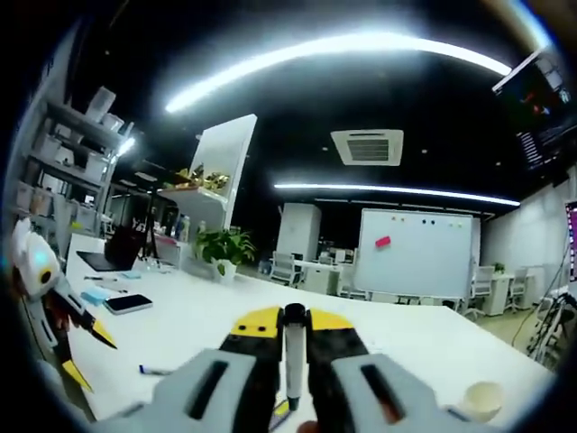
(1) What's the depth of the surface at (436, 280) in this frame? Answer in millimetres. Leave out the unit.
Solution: 985
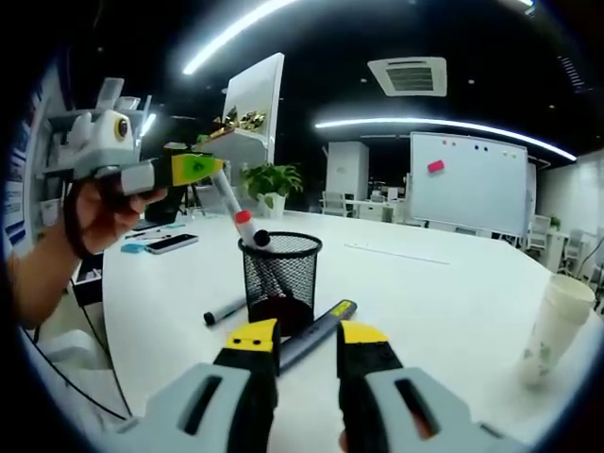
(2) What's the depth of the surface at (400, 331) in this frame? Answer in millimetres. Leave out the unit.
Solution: 192
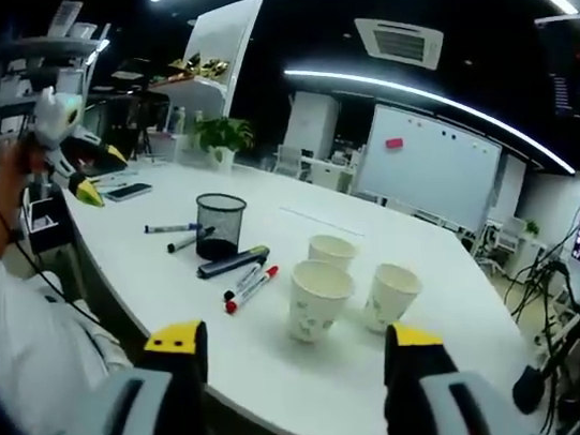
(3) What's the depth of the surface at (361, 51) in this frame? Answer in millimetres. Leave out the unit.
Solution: 2606
